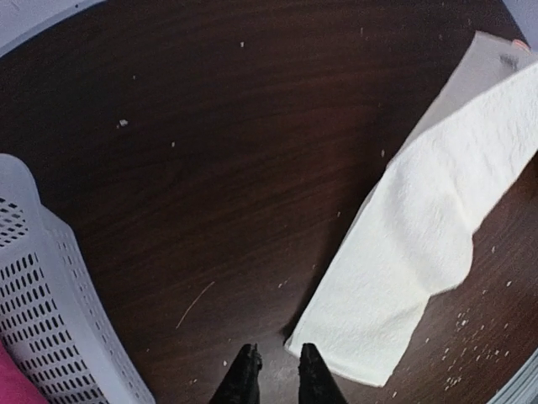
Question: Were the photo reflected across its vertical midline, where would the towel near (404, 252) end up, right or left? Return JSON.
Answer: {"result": "left"}

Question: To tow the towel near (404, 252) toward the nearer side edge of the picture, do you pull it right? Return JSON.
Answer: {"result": "yes"}

